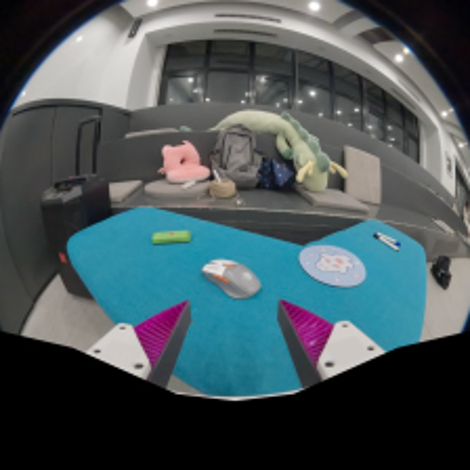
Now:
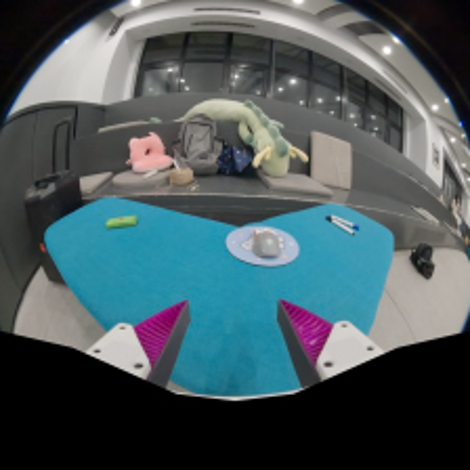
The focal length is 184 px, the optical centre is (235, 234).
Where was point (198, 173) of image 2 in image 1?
[239, 185]
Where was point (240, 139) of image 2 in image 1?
[278, 152]
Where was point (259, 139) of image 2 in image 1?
[300, 153]
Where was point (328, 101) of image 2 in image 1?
[350, 113]
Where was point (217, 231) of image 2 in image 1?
[285, 251]
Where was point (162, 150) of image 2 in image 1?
[198, 160]
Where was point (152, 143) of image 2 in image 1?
[186, 152]
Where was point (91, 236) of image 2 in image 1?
[133, 251]
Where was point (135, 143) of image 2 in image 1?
[169, 151]
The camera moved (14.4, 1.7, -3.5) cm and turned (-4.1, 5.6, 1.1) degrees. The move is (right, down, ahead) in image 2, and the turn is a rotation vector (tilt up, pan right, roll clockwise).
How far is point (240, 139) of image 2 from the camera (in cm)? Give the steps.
In image 1: (278, 152)
Lens distortion: too large to triangulate
Estimated depth ≈ 125.6 cm
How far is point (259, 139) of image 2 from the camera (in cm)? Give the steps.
In image 1: (300, 153)
Lens distortion: too large to triangulate
Estimated depth ≈ 107.0 cm
